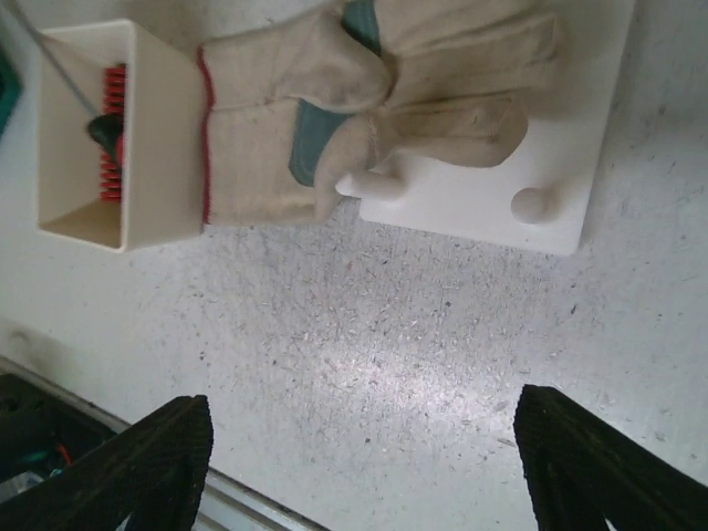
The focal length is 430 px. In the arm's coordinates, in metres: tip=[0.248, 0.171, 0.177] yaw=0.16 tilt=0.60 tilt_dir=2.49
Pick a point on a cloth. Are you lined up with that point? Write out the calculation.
Cloth: pixel (436, 99)
Spot straight below the gripper: (484, 309)
Error right in the image ≈ -0.015 m
Error up in the image ≈ 0.107 m
Image right, in the arm's axes = (cos(yaw), sin(yaw)) = (cos(0.16), sin(0.16)) = (0.987, 0.159)
Image up, in the arm's axes = (-sin(yaw), cos(yaw)) = (-0.159, 0.987)
Move = error right · image right + error up · image up = -0.015 · (0.987, 0.159) + 0.107 · (-0.159, 0.987) = (-0.032, 0.103) m
Goal = tip + move = (0.248, 0.171) + (-0.032, 0.103) = (0.216, 0.274) m
Distance to move = √((-0.032)² + 0.103²) = 0.108 m
Lined up (within 0.02 m)? 0.108 ≥ 0.02, so no
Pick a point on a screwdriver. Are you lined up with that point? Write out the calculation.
Screwdriver: pixel (104, 127)
Spot straight below the gripper: (484, 309)
Error right in the image ≈ -0.257 m
Error up in the image ≈ 0.123 m
Image right, in the arm's axes = (cos(yaw), sin(yaw)) = (cos(0.16), sin(0.16)) = (0.987, 0.159)
Image up, in the arm's axes = (-sin(yaw), cos(yaw)) = (-0.159, 0.987)
Move = error right · image right + error up · image up = -0.257 · (0.987, 0.159) + 0.123 · (-0.159, 0.987) = (-0.273, 0.081) m
Goal = tip + move = (0.248, 0.171) + (-0.273, 0.081) = (-0.025, 0.252) m
Distance to move = √((-0.273)² + 0.081²) = 0.285 m
Lined up (within 0.02 m)? 0.285 ≥ 0.02, so no
